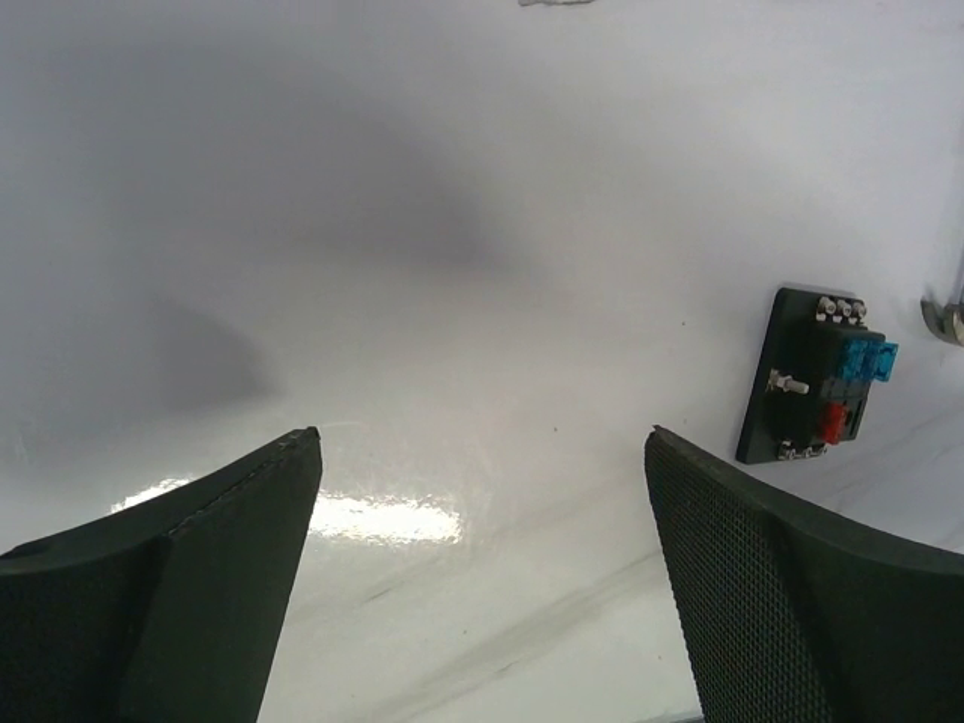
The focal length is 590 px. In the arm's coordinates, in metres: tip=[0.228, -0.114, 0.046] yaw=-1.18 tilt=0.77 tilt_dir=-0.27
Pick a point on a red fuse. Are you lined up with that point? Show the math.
Red fuse: pixel (835, 413)
Going straight down, the gripper lands at: (395, 390)
Offset right in the image ≈ 0.204 m
Offset up in the image ≈ -0.040 m
Image right, in the arm's axes = (cos(yaw), sin(yaw)) = (cos(-1.18), sin(-1.18)) = (0.381, -0.925)
Image up, in the arm's axes = (-sin(yaw), cos(yaw)) = (0.925, 0.381)
Move = offset right × image right + offset up × image up = 0.204 × (0.381, -0.925) + (-0.040) × (0.925, 0.381) = (0.041, -0.204) m
New position = tip + move = (0.228, -0.114) + (0.041, -0.204) = (0.269, -0.318) m
Length of the move = √(0.041² + (-0.204)²) = 0.208 m
Lined up (within 0.02 m)? 0.208 ≥ 0.02, so no
